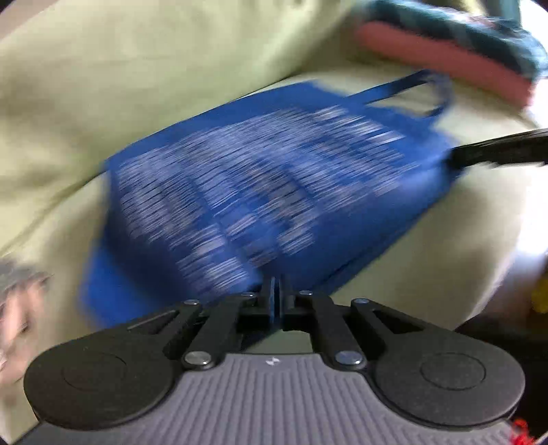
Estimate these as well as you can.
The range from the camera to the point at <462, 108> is 14.9 inches.
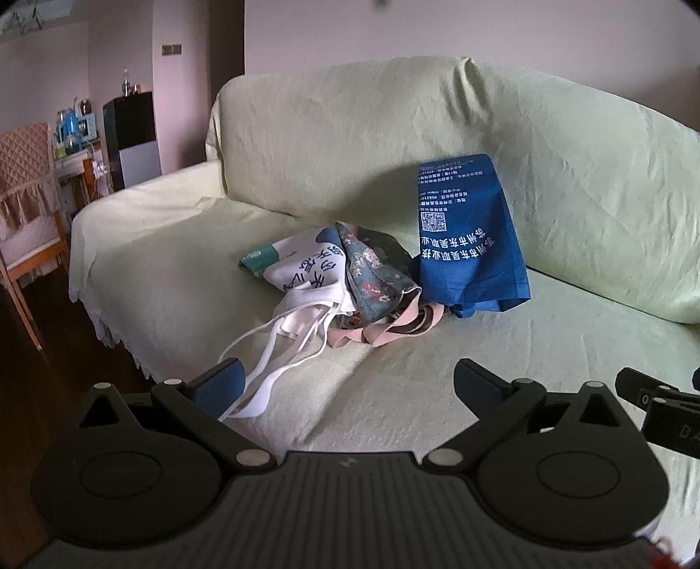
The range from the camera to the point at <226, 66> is 73.0 inches.
